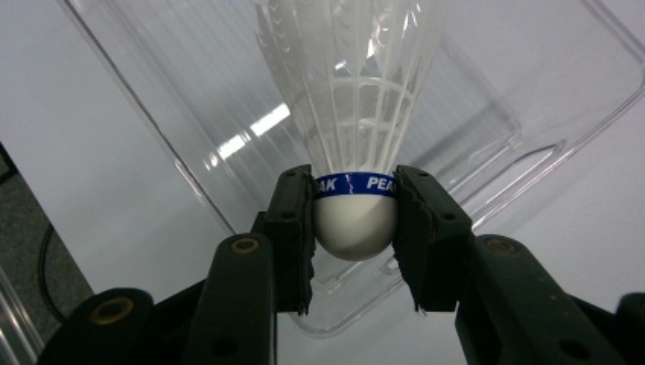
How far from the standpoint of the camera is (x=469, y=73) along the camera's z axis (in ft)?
0.648

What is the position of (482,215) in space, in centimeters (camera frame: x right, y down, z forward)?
(9.1, 1.8, 18.7)

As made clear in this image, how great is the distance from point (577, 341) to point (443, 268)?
0.029 metres

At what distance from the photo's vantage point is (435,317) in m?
0.181

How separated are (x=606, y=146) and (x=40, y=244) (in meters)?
0.998

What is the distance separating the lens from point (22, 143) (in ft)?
0.630

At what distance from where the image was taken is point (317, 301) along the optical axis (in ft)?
0.597

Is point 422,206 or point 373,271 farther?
point 373,271

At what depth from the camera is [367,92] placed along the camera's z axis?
8.5cm

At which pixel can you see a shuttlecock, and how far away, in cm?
[355,137], 8.6 cm

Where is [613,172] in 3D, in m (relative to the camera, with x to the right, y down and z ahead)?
(0.168, -0.006, 0.190)

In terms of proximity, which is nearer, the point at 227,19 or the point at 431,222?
the point at 431,222

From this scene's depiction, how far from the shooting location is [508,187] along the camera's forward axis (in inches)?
7.43

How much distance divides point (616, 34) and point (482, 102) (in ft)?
0.311

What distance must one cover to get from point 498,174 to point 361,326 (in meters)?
0.116

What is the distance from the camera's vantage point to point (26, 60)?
198 mm

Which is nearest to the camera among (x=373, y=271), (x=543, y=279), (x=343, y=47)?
(x=543, y=279)

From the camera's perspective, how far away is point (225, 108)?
0.638 feet
